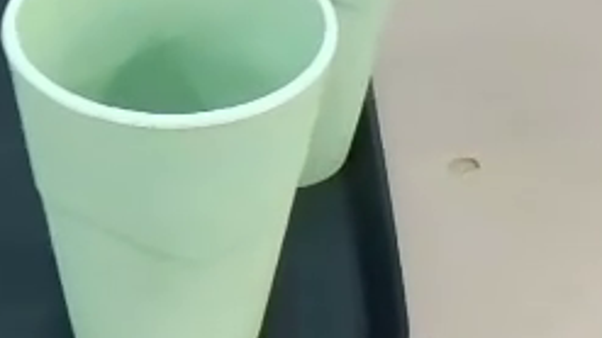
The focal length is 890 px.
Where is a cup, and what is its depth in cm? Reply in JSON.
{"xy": [166, 54], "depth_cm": 28.1}
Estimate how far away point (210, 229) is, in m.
0.228
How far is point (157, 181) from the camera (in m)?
0.211
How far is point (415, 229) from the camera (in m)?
0.386
